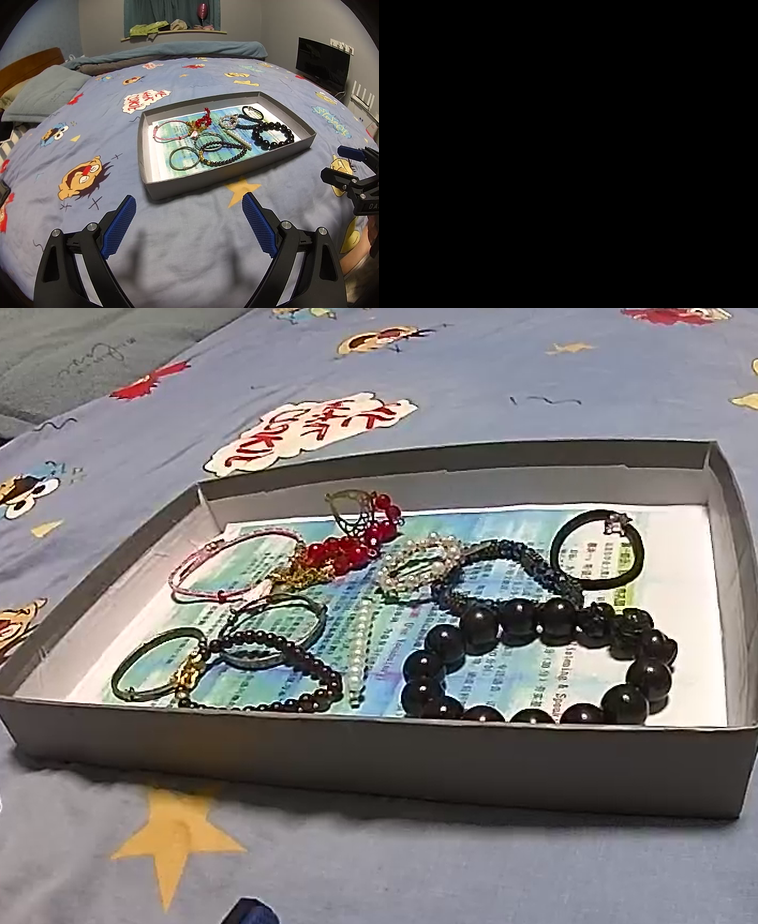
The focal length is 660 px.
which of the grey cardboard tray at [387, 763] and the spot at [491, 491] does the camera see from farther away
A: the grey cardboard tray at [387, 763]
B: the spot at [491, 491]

B

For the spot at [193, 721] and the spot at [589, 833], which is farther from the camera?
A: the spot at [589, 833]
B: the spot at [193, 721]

B

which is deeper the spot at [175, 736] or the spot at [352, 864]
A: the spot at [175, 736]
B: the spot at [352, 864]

A

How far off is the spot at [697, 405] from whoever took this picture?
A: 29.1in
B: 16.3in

B

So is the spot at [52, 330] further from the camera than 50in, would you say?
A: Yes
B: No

B

